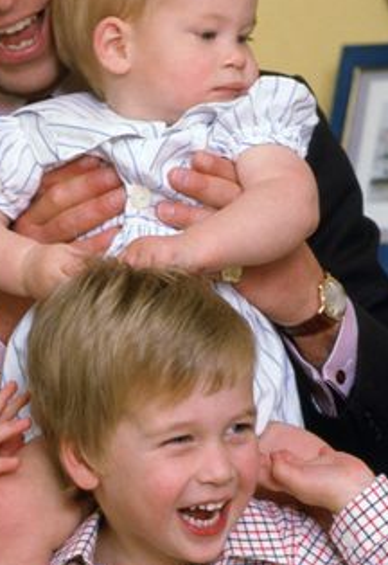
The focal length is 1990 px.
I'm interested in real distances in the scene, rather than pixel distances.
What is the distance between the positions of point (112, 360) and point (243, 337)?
13 centimetres

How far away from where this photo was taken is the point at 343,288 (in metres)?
2.28

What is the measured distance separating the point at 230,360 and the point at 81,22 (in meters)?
0.44

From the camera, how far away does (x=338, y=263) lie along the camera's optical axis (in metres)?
2.34

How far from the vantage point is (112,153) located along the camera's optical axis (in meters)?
2.05

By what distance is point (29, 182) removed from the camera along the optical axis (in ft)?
6.82

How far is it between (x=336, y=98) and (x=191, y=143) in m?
1.40

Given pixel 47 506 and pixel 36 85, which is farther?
pixel 36 85

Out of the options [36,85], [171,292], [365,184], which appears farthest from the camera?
[365,184]

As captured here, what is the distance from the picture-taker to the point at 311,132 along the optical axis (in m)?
2.17

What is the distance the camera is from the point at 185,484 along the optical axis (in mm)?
1833

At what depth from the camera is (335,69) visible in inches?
137

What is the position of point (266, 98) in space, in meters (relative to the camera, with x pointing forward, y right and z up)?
(2.01, 0.07, 0.18)

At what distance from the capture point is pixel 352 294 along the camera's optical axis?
2.34 m

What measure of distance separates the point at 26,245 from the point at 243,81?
0.28 metres

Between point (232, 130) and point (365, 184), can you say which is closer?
point (232, 130)

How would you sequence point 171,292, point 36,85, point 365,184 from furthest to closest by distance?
point 365,184 > point 36,85 > point 171,292

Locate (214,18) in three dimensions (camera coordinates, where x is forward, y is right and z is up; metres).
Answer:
(2.01, 0.02, 0.26)

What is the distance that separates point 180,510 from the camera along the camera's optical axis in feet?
6.06

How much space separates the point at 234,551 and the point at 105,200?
39 centimetres

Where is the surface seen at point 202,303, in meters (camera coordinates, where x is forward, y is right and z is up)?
(1.85, 0.01, -0.02)

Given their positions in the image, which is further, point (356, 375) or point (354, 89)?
point (354, 89)

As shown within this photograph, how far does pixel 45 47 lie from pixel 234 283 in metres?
0.42
